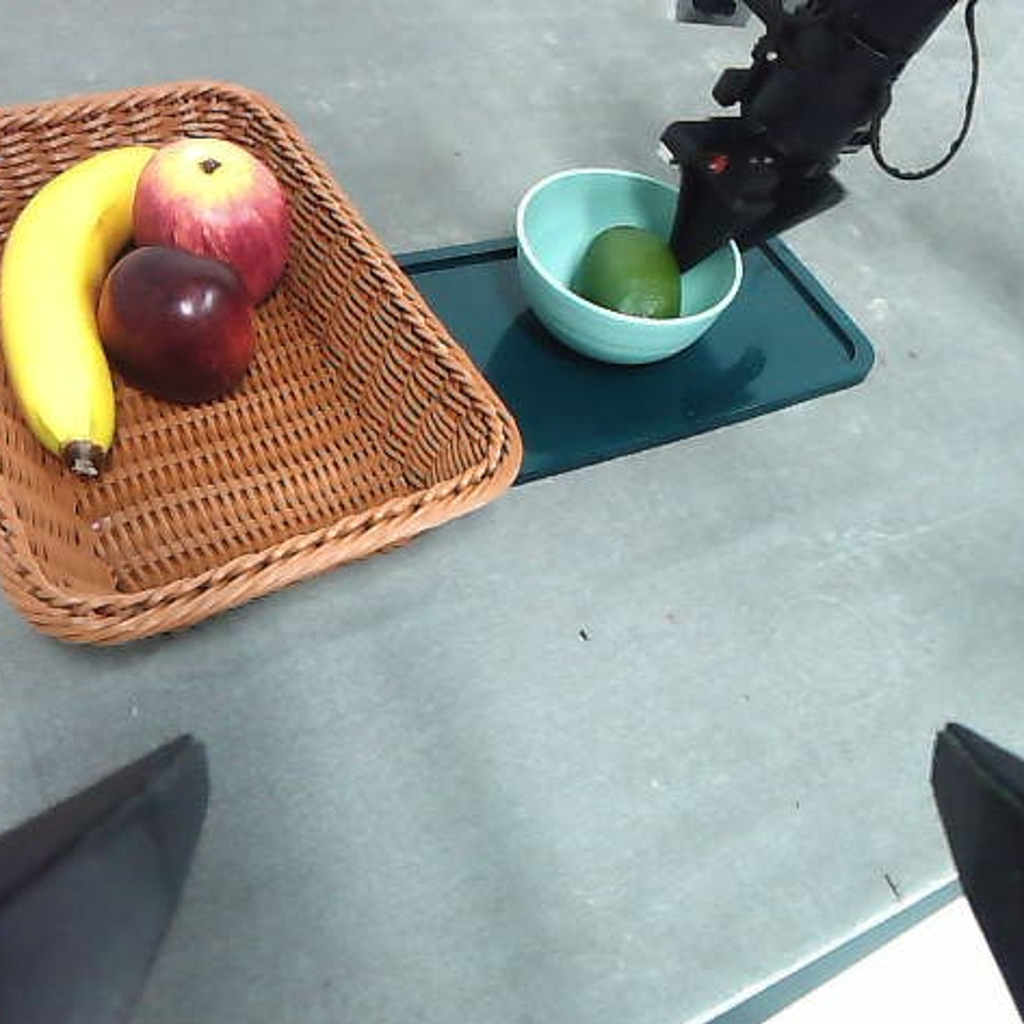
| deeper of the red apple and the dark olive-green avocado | the dark olive-green avocado |
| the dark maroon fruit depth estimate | 41 cm |
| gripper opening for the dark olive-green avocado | 5 cm |
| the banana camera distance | 41 cm |
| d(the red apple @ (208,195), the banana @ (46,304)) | 8 cm |
